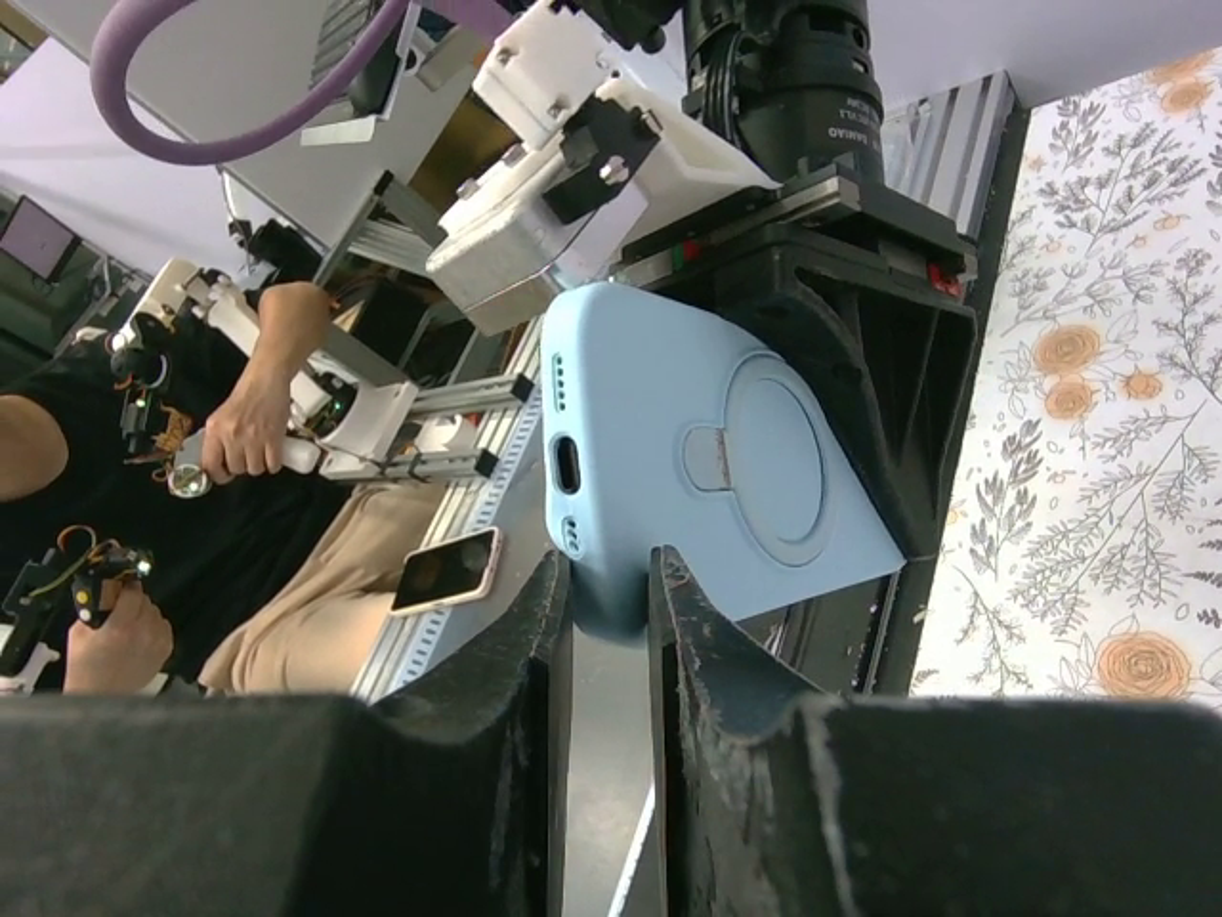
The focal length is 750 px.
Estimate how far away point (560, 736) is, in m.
0.091
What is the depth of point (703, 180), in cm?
17.0
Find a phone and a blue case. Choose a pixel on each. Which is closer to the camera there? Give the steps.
Phone: pixel (451, 572), depth ≈ 80.9 cm
Blue case: pixel (701, 449), depth ≈ 17.2 cm
Depths: 17.2 < 80.9
Closer: blue case
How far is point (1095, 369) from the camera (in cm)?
46.8
